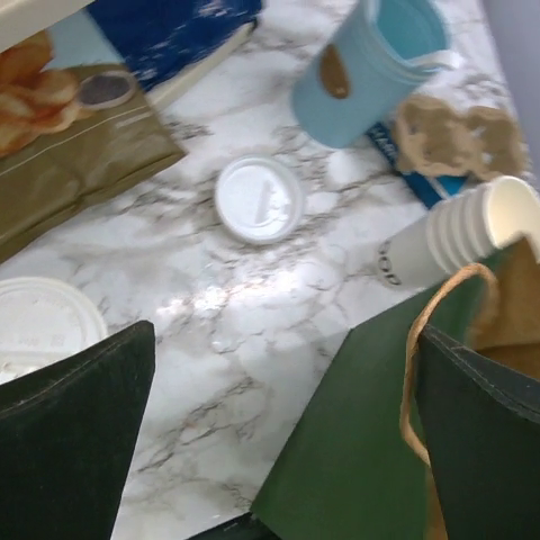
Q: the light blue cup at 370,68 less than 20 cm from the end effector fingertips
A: no
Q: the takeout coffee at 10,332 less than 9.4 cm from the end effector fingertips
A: no
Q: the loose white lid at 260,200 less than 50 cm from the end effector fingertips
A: yes
